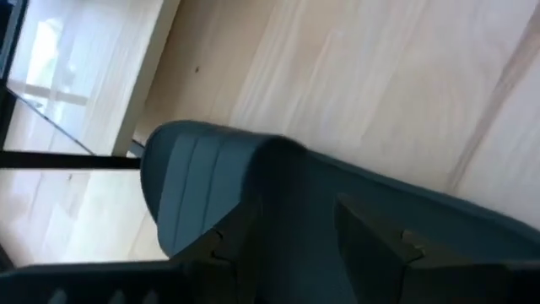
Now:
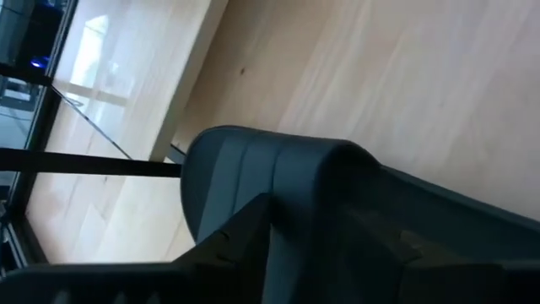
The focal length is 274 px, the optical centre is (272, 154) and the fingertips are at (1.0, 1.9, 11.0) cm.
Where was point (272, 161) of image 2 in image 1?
[215, 154]
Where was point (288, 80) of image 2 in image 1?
[237, 76]
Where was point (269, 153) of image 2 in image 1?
[213, 147]
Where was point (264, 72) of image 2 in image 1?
[216, 69]
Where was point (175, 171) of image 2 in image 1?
[136, 165]
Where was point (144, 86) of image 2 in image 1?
[104, 85]
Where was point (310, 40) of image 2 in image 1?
[255, 39]
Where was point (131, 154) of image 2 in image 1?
[94, 150]
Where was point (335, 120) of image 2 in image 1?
[277, 111]
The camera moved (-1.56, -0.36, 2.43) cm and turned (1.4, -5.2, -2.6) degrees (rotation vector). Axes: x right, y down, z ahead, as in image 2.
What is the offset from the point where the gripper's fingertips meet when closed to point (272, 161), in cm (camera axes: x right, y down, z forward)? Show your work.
Match in image 1: (215, 154)
Lens distortion: small
Corrected for the turn = (215, 154) rotated by (-1.4, 5.2, 2.6) degrees = (240, 159)
Shift in x = 240 - 272 = -32 px
Pixels from centre = 240 - 272 = -32 px
Depth = (focal length × move right - pixels from centre × move ahead) / shift = (274 × (-1.56) - (-32) × 2.43) / (-32) = (-427.44 - (-77.76)) / (-32) = -349.68 / (-32) = 10.9 cm
Right of the camera = (x - centre x) × depth / focal length = (272 - 272) × 10.9 / 274 = 0.0 cm
Down from the camera = (y - centre y) × depth / focal length = (161 - 154) × 10.9 / 274 = 0.3 cm
Offset = (right, down, depth) - fingertips = (0.0, 0.3, 10.9) - (1.0, 1.9, 11.0) = (-1.0, -1.6, -0.1) cm
If I closed now, would that point be between the fingertips? maybe
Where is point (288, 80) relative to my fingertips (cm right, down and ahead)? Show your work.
Match in image 1: (237, 76)
Lens distortion: small
Corrected for the turn = (237, 76) rotated by (-1.4, 5.2, 2.6) degrees = (266, 83)
Shift in x = 266 - 288 = -22 px
Pixels from centre = 266 - 272 = -6 px
Depth = (focal length × move right - pixels from centre × move ahead) / shift = (274 × (-1.56) - (-6) × 2.43) / (-22) = (-427.44 - (-14.58)) / (-22) = -412.86 / (-22) = 18.8 cm
Right of the camera = (x - centre x) × depth / focal length = (288 - 272) × 18.8 / 274 = 1.1 cm
Down from the camera = (y - centre y) × depth / focal length = (80 - 154) × 18.8 / 274 = -5.1 cm
Offset = (right, down, depth) - fingertips = (1.1, -5.1, 18.8) - (1.0, 1.9, 11.0) = (0.1, -7.0, 7.8) cm
If I closed now, would that point be between the fingertips? no
